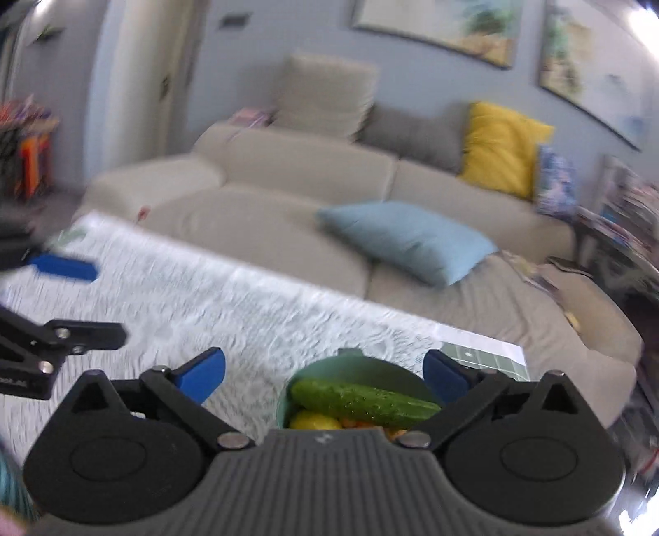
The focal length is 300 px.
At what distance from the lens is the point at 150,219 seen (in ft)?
2.71

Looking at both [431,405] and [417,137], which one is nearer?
[431,405]

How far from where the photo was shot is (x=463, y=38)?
104.1 centimetres

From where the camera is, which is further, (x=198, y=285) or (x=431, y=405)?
(x=198, y=285)

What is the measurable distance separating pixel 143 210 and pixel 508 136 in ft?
4.96

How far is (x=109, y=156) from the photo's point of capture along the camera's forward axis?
6.578 feet

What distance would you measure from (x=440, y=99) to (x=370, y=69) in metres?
0.36

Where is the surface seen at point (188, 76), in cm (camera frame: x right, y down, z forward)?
(-133.4, -195.8, 232.3)

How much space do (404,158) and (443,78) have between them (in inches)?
19.32

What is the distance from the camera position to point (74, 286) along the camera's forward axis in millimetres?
464

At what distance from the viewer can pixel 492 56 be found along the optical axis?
1044 millimetres

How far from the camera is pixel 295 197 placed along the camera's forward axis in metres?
1.28

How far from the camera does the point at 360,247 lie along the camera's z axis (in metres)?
0.86

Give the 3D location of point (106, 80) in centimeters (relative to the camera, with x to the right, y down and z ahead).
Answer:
(-170.8, -154.3, 156.8)

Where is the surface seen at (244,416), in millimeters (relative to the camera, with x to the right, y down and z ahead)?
(-100, 171, 345)

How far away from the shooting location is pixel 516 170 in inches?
45.43

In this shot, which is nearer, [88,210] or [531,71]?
[88,210]

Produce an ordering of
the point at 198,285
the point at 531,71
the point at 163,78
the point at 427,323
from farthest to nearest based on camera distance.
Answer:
the point at 163,78 > the point at 531,71 > the point at 427,323 > the point at 198,285

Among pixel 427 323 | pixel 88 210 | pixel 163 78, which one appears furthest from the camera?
pixel 163 78

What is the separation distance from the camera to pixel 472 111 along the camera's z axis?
118.0 cm

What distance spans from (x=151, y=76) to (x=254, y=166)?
2.04 meters

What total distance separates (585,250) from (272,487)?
1740 mm

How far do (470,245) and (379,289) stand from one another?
1.028 feet
